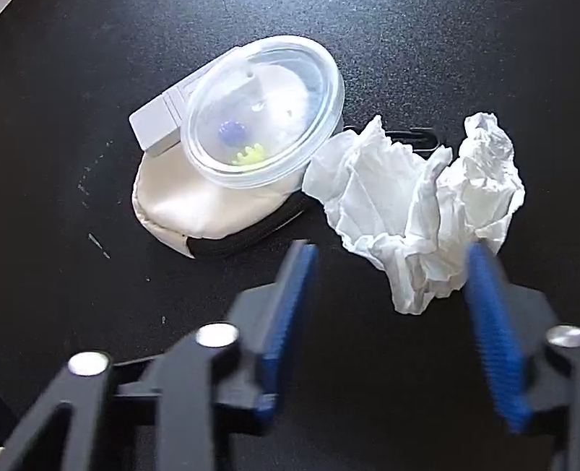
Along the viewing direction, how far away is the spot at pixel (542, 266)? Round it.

From the viewpoint of this photo, the spot at pixel (542, 266) is 14 cm away.

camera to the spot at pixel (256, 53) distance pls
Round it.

The spot at pixel (256, 53) is at a depth of 15 cm.

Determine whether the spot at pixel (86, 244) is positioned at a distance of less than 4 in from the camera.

Nope

